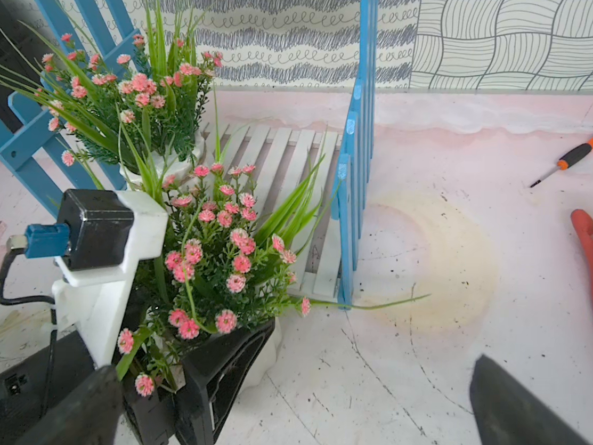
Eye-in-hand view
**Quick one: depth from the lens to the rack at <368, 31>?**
0.263 metres

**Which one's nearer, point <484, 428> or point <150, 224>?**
point <484, 428>

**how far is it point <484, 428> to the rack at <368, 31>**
0.249 metres

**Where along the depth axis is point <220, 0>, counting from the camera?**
0.491 metres

